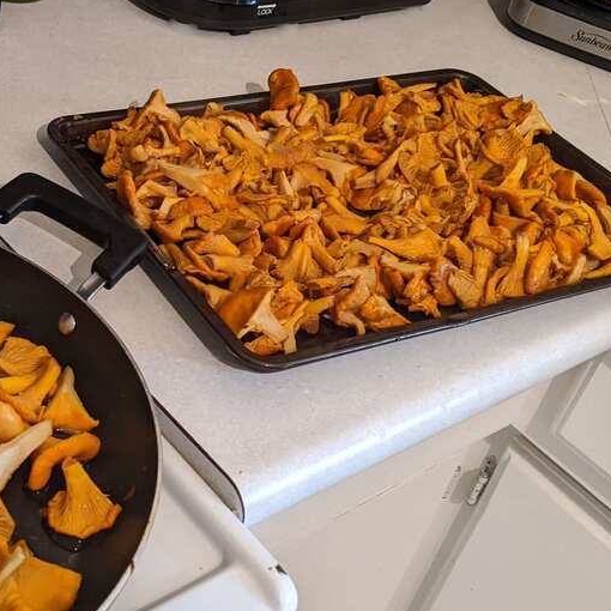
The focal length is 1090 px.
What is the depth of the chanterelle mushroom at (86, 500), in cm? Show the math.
Endpoints: (61, 464), (114, 523)
Actual span ≈ 3.9 cm
Span in the image = sqrt((114 - 61)^2 + (523 - 464)^2) = 79 px
Distance = focal length * actual span / span in the image = 1090 * 3.9 / 79 = 53.8 cm
